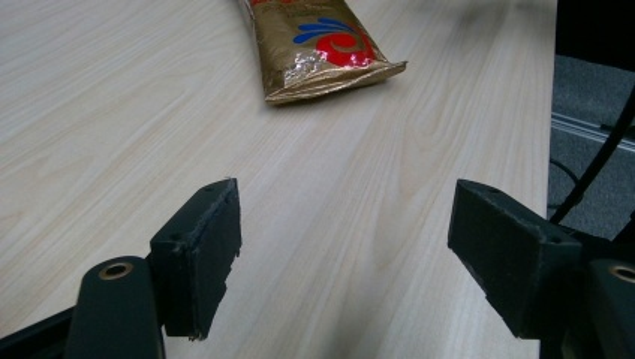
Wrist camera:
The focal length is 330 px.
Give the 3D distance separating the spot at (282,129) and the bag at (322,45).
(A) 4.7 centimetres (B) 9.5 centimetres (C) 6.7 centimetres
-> (C)
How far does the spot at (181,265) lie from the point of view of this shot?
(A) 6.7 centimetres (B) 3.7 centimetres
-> (A)
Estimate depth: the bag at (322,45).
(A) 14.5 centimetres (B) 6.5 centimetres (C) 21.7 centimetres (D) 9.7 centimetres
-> (C)
